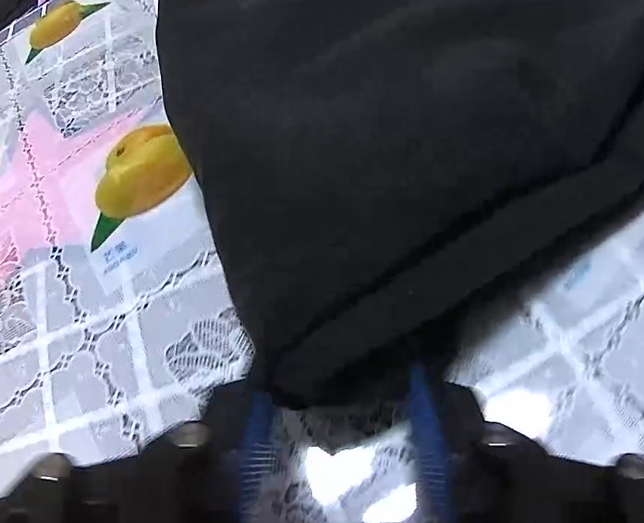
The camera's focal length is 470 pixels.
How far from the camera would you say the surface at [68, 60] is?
~284mm.
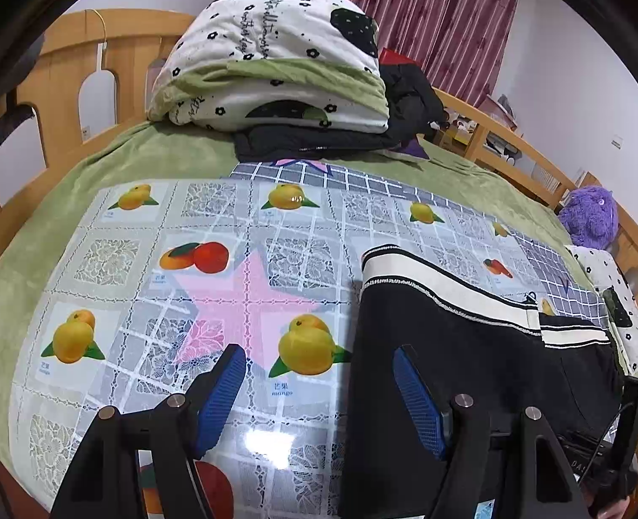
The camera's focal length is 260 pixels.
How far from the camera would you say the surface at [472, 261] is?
~393mm.
